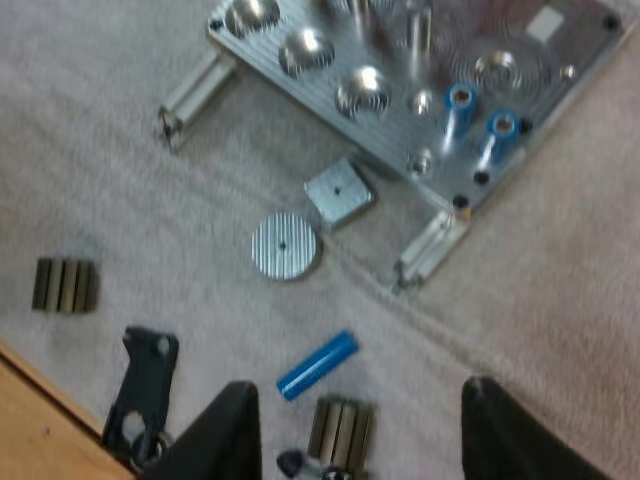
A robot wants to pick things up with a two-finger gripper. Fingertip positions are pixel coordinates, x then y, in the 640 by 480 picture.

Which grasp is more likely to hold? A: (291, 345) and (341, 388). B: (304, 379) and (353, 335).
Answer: A

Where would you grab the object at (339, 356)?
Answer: [[302, 343], [334, 387]]

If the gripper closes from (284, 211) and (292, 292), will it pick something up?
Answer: Yes

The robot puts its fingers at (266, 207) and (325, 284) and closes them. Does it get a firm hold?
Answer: Yes

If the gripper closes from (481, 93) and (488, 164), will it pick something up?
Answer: No

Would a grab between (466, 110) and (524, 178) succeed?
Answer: No

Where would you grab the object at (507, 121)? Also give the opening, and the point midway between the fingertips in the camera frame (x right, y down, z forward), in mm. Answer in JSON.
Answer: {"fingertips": [[469, 142], [521, 142]], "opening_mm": 32, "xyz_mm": [108, -69, 392]}

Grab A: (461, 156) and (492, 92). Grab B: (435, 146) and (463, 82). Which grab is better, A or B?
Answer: B

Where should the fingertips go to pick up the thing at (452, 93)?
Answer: [[428, 147], [485, 86]]

